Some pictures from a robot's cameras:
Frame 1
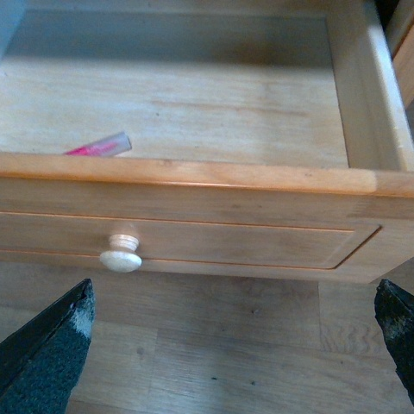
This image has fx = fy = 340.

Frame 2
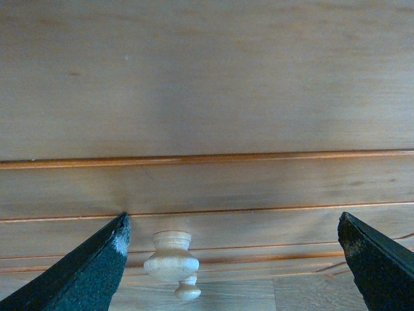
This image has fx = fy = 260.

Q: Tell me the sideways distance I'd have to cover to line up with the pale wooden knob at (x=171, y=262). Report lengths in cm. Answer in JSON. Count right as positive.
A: {"right_cm": -2.4}
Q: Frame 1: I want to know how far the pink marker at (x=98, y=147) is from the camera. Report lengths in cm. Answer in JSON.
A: {"answer_cm": 28.1}
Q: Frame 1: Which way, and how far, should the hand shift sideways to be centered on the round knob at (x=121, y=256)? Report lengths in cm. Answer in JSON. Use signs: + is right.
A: {"right_cm": -5.4}
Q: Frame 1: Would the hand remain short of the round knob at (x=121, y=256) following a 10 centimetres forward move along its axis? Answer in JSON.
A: {"answer": false}
